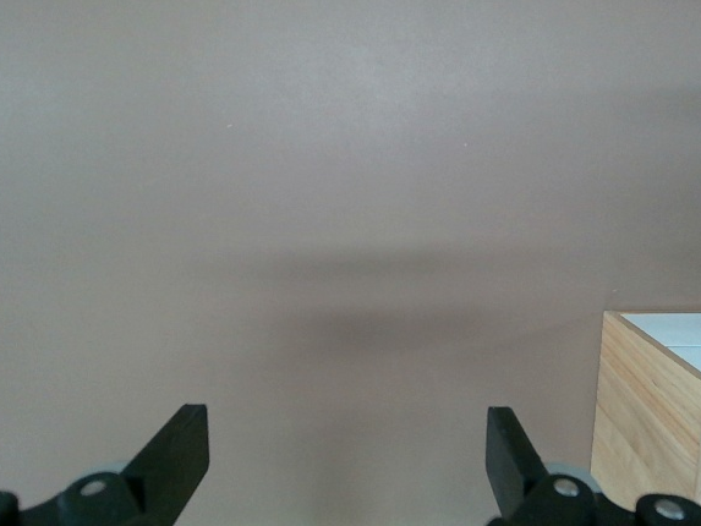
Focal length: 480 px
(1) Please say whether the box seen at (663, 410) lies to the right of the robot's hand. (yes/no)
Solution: yes
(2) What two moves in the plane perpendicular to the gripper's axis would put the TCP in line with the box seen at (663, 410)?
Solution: right by 285 mm, down by 130 mm
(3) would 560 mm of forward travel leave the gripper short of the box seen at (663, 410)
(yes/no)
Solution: no
